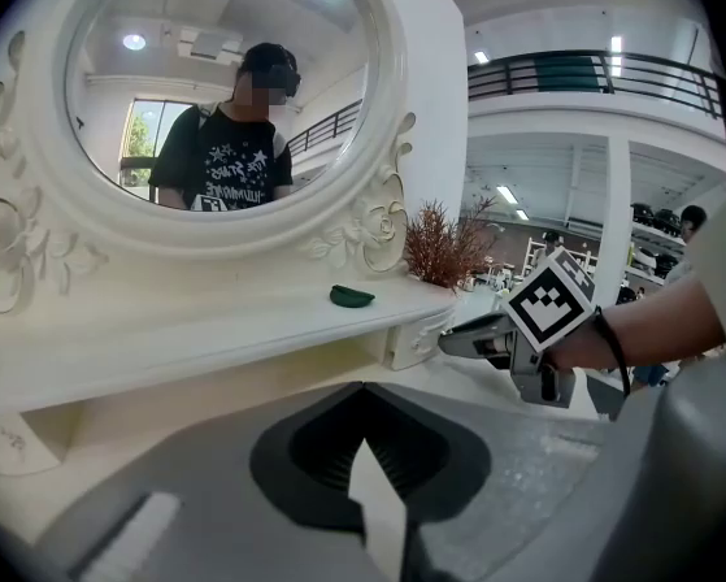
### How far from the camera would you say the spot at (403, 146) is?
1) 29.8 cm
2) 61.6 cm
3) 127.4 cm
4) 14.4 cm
1

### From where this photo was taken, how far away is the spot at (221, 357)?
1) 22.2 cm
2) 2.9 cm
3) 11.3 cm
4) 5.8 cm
3

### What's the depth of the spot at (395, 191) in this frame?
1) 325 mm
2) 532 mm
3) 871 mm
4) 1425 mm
1

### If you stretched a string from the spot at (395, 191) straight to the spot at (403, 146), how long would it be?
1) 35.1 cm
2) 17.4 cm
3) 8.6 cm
3

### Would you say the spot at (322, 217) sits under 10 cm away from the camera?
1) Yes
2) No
2

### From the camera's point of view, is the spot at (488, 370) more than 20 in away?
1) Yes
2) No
2

